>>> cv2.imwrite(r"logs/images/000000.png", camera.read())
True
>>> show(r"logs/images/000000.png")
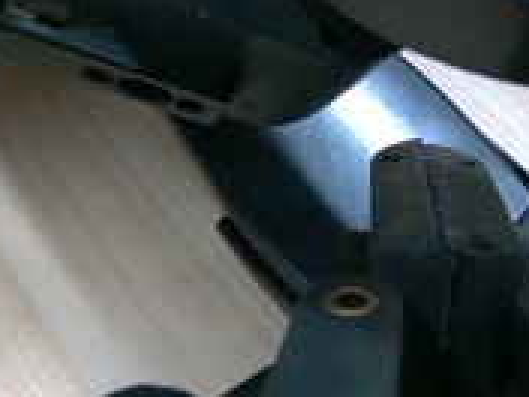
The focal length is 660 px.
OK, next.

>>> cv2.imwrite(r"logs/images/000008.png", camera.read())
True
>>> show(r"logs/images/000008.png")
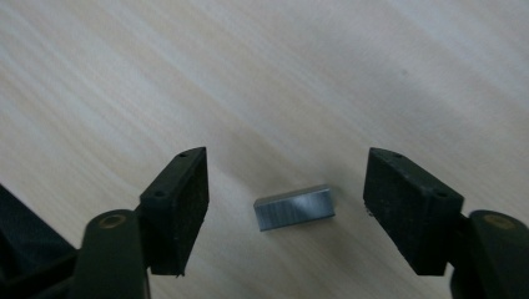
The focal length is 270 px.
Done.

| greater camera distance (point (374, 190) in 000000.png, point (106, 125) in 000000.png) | Point (106, 125) in 000000.png |
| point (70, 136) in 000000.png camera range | 14.5 cm |
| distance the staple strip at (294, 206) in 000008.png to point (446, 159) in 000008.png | 7.2 cm |
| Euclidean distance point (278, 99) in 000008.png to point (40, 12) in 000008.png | 13.4 cm |
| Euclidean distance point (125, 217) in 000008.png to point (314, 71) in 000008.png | 9.9 cm |
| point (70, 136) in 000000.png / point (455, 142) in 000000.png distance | 8.1 cm |
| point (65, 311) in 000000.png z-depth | 12.9 cm |
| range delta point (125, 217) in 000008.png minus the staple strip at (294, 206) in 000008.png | -5.4 cm |
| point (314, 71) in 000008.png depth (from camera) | 12.6 cm |
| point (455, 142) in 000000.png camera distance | 11.0 cm |
